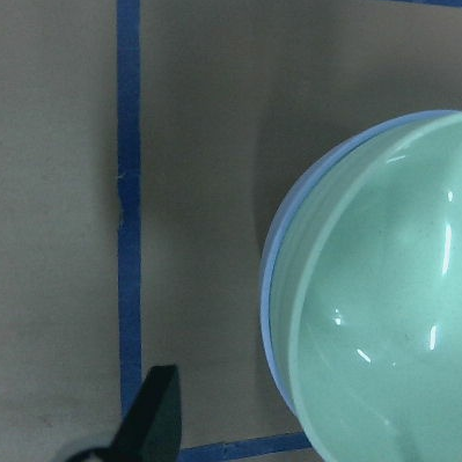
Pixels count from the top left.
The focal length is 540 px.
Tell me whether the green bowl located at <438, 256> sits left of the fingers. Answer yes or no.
No.
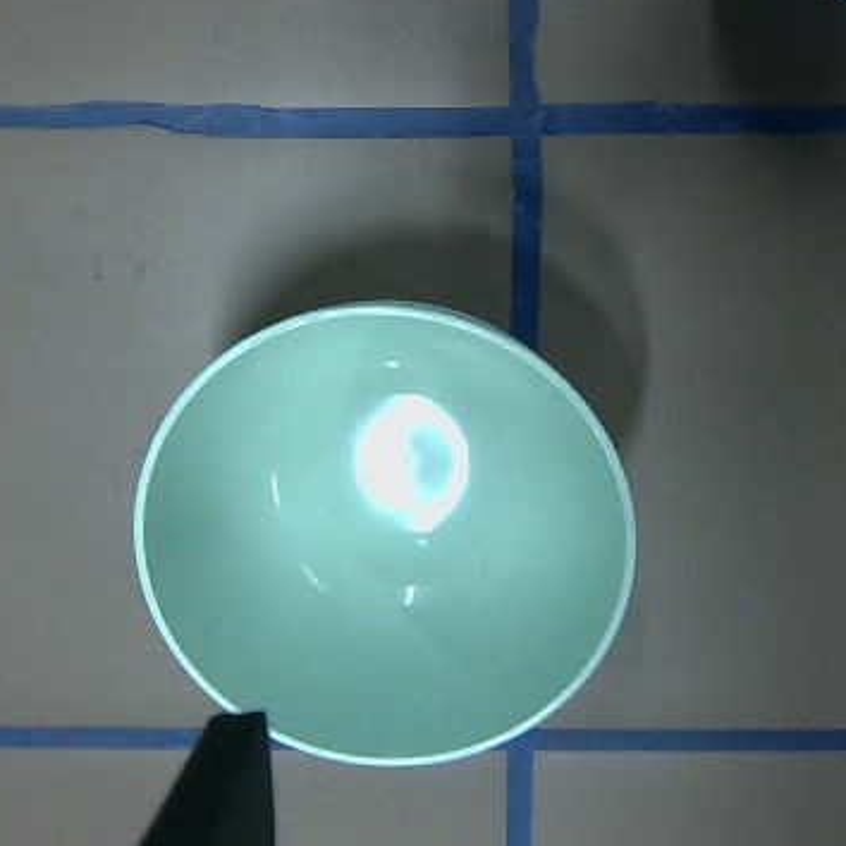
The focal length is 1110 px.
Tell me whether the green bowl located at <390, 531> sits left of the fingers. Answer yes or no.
Yes.
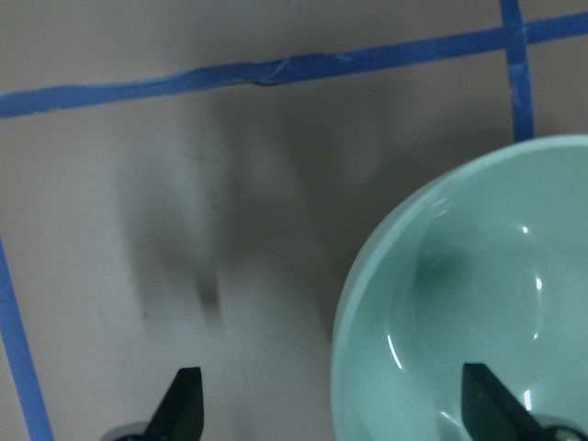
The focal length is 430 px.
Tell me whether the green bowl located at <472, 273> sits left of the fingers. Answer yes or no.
No.
